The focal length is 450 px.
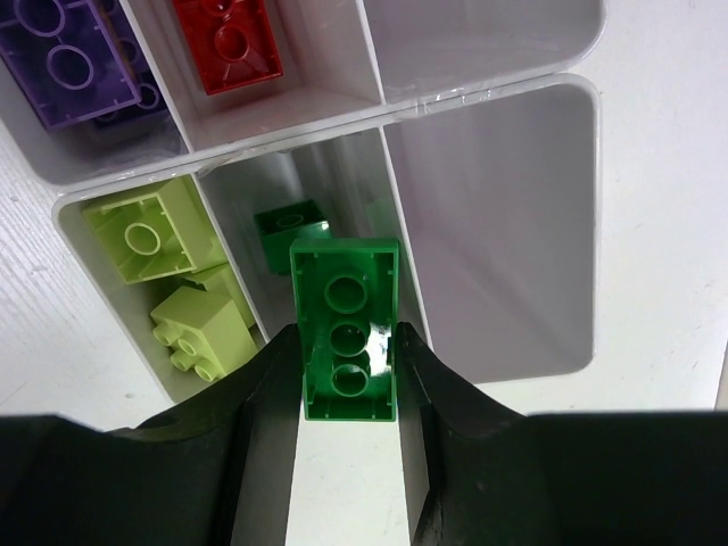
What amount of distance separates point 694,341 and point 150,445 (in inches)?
18.26

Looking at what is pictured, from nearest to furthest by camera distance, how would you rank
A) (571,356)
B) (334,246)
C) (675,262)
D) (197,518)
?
(197,518) → (334,246) → (571,356) → (675,262)

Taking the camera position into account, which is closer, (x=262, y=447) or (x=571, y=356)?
(x=262, y=447)

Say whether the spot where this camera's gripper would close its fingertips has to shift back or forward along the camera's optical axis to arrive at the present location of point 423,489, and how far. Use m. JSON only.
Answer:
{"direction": "back", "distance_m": 0.069}

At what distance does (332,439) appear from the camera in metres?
0.308

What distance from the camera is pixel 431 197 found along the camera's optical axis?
0.233 metres

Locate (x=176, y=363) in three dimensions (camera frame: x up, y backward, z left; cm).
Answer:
(-3.6, -18.5, 7.8)

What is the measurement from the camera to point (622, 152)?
0.280 meters

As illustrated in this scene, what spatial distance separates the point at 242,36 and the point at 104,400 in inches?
7.94

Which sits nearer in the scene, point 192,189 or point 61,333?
point 192,189

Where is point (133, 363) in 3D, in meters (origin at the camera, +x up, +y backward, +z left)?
(-0.047, -0.241, 0.126)

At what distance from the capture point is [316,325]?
14.2 centimetres

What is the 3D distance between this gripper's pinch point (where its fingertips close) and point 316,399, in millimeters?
25

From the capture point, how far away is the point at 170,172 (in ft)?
0.413

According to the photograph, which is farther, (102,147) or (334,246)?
(102,147)

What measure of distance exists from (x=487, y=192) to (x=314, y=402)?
10.2 centimetres

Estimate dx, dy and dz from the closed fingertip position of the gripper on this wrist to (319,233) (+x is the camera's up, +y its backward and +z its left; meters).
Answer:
(0.038, -0.053, 0.016)

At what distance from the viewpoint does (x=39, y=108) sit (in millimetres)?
144

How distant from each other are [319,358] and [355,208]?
69mm

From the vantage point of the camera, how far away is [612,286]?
32.8 centimetres

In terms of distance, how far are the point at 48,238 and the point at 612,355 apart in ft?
1.276

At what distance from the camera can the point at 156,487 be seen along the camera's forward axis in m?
0.051

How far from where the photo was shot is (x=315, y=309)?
0.140 metres

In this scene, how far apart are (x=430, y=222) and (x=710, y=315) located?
0.981 feet

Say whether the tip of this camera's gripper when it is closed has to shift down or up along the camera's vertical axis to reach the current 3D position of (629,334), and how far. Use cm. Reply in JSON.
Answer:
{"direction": "down", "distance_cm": 2.8}

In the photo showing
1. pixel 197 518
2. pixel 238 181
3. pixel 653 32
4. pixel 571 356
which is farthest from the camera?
pixel 653 32

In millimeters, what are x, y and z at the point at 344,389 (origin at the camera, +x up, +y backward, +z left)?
(-37, -147, 7)
